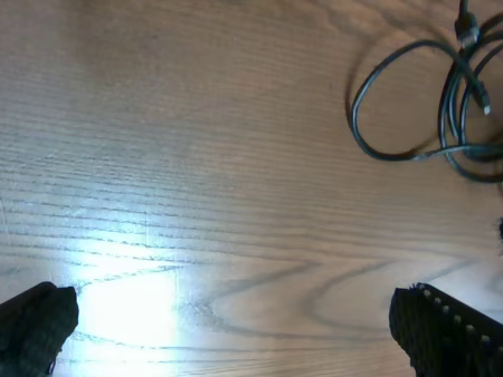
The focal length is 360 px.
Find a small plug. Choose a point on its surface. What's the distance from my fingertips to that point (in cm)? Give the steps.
Where the fingertips would meet: at (233, 305), depth ≈ 9.5 cm
Small plug: at (465, 23), depth ≈ 27.6 cm
Ahead = object depth - fingertip depth = 27.6 - 9.5 = 18.1 cm
Right of the fingertips ≈ 17.7 cm
Down from the fingertips ≈ -15.1 cm
Straight-line distance = sqrt(ahead^2 + right^2 + down^2) = sqrt(18.1^2 + 17.7^2 + (-15.1)^2) = 29.5 cm
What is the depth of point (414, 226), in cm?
33.1
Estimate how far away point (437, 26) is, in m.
0.274
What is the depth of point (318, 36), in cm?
24.6
